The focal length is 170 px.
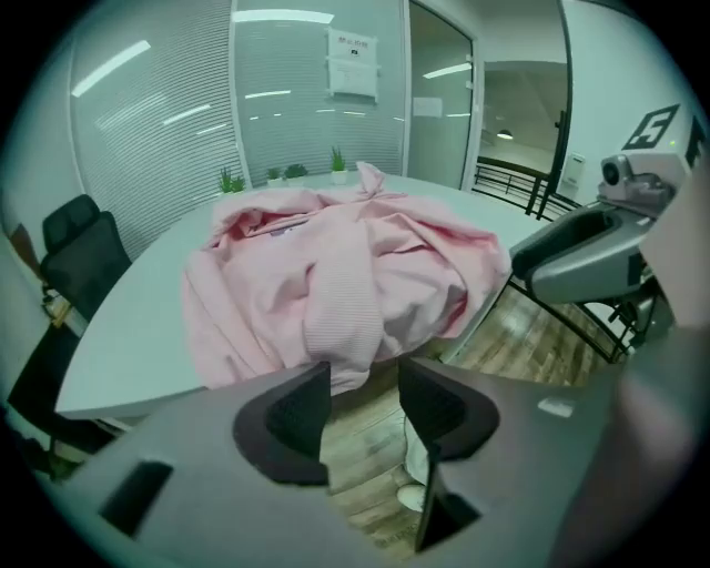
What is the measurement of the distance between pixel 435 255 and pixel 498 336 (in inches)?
49.37

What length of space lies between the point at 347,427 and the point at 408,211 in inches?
33.26

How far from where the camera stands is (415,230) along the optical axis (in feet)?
0.543

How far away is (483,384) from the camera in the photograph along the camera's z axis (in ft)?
0.201

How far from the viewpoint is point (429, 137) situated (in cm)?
123.1

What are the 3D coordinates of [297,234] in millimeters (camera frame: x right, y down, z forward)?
(-62, -46, 158)

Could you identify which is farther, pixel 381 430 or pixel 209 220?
pixel 381 430

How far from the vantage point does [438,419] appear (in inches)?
2.71

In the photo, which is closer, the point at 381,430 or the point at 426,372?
the point at 426,372

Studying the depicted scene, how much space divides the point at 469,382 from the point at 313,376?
83 mm

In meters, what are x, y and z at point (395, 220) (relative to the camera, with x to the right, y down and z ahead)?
(0.040, -0.068, 0.179)

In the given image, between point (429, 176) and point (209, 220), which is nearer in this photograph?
point (209, 220)

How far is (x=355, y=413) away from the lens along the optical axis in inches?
25.45

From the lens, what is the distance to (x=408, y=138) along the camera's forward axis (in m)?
1.018

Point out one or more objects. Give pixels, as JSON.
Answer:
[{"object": "shirt", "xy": [332, 262]}]

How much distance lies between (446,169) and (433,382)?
2093 mm

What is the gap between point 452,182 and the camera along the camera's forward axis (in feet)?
5.229

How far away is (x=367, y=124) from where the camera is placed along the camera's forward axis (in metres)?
0.862
